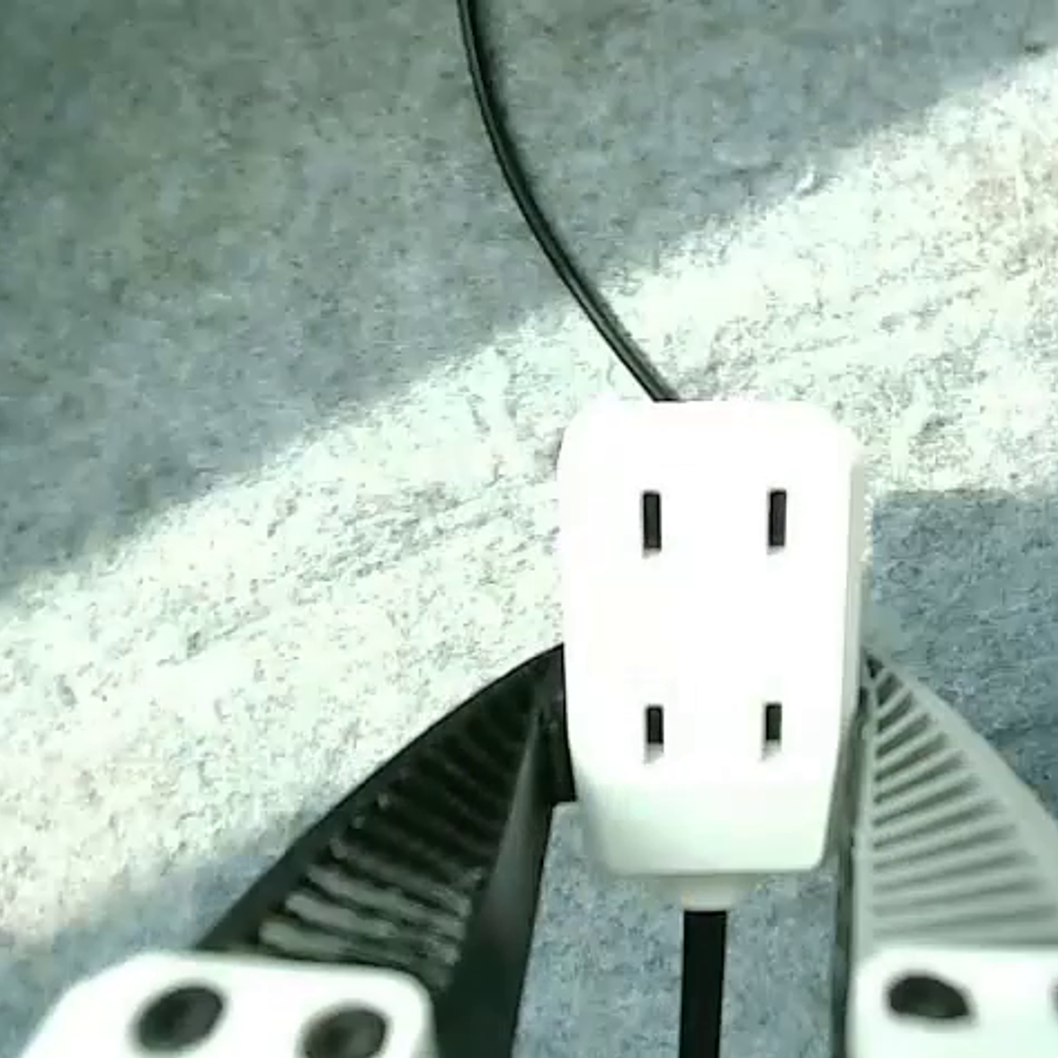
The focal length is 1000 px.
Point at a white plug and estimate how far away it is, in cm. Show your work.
Pixel: (711, 513)
Opposite edges: (564, 654), (858, 654)
Span in pixels = 858 - 564 = 294 px
Actual span ≈ 3.2 cm
Distance = focal length × actual span / span in pixels = 1000 × 3.2 / 294 = 10.9 cm
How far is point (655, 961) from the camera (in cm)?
22.2
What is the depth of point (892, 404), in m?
0.196
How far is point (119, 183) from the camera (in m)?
0.194
